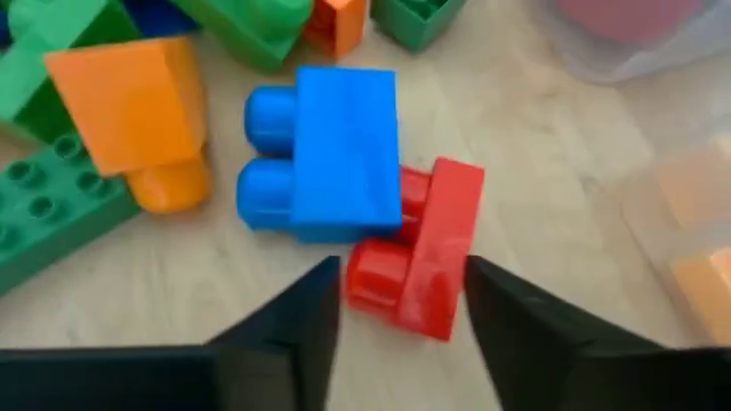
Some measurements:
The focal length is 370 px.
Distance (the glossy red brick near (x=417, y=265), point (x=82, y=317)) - 13 centimeters.
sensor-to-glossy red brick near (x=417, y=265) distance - 12 centimeters.
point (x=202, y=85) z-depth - 17 centimeters.
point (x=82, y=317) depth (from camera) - 14 centimeters.
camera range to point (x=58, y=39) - 14 centimeters.
